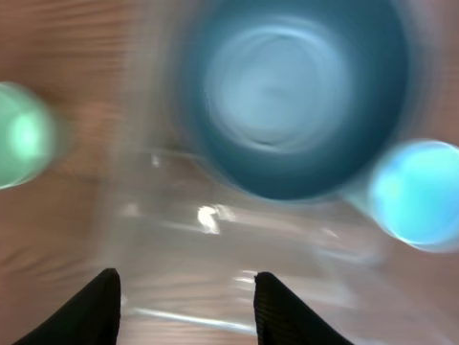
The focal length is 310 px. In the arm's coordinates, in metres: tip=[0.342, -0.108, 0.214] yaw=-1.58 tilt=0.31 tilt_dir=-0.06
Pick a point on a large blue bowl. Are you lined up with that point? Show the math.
Large blue bowl: at (298, 67)
Going straight down, the gripper lands at: (186, 176)
Error right in the image ≈ 0.102 m
Error up in the image ≈ 0.103 m
Image right, in the arm's axes = (cos(yaw), sin(yaw)) = (cos(-1.58), sin(-1.58)) = (-0.009, -1.000)
Image up, in the arm's axes = (-sin(yaw), cos(yaw)) = (1.000, -0.009)
Move = error right · image right + error up · image up = 0.102 · (-0.009, -1.000) + 0.103 · (1.000, -0.009) = (0.102, -0.103) m
Goal = tip + move = (0.342, -0.108) + (0.102, -0.103) = (0.444, -0.211) m
Length of the move = √(0.102² + (-0.103)²) = 0.145 m
Lined up (within 0.02 m)? 0.145 ≥ 0.02, so no
